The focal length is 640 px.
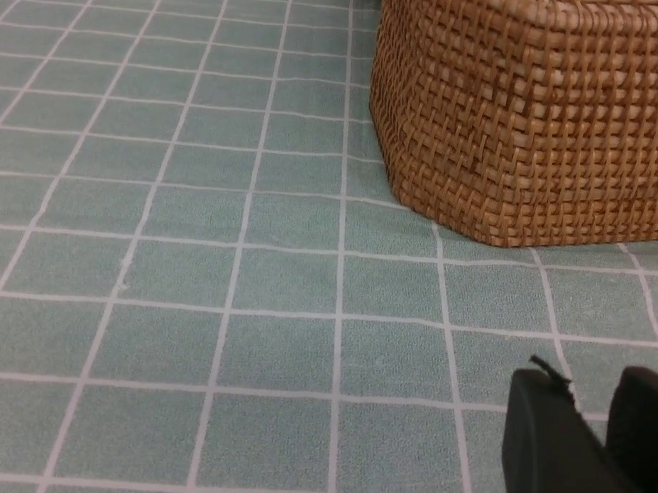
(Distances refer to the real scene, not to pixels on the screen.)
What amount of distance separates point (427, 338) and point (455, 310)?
2.2 centimetres

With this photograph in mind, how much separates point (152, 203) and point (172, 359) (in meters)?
0.094

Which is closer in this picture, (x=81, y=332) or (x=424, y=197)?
(x=81, y=332)

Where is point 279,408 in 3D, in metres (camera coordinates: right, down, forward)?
(-0.019, 0.062, 0.245)

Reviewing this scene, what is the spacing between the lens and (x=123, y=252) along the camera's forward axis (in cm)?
29.5

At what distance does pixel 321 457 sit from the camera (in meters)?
0.232

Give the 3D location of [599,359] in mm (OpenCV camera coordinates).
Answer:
(115, 48, 272)

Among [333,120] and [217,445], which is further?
[333,120]

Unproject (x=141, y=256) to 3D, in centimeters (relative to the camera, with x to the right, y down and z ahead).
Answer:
(-8.6, 0.5, 29.5)

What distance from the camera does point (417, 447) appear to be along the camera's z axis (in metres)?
0.238

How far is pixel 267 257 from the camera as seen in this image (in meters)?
0.301

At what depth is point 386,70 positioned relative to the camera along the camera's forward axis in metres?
0.349

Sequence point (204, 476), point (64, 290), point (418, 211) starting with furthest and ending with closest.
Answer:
point (418, 211) → point (64, 290) → point (204, 476)

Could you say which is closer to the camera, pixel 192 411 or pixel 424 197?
pixel 192 411

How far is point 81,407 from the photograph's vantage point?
9.44 inches

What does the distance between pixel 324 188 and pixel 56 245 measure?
0.437 feet

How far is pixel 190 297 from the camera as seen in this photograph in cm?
28.0

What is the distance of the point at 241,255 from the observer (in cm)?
30.1

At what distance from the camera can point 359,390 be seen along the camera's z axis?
0.832 ft

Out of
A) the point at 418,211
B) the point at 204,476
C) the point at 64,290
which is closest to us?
the point at 204,476

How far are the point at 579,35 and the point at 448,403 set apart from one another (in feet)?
0.498

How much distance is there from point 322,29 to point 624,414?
398 mm

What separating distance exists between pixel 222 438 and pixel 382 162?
183mm
